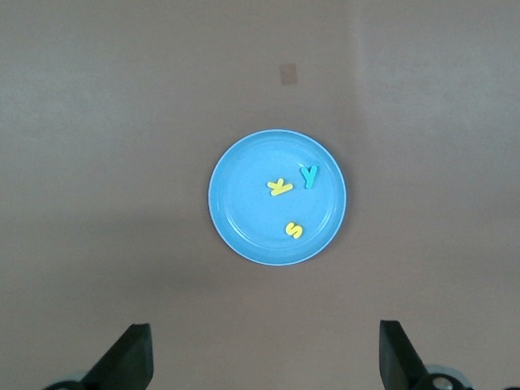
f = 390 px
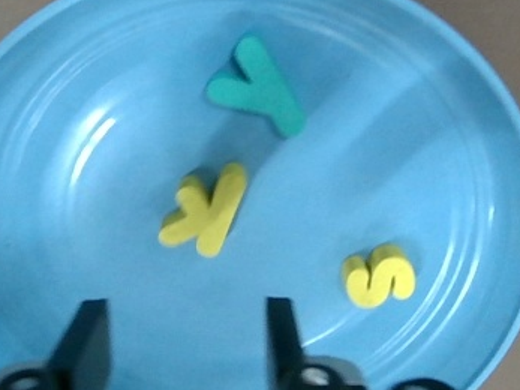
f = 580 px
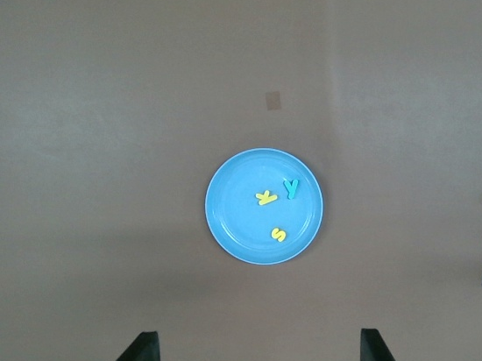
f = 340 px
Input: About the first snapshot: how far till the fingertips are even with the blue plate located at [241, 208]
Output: 41.0 cm.
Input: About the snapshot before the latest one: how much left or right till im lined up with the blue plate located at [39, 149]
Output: 5.0 cm to the left.
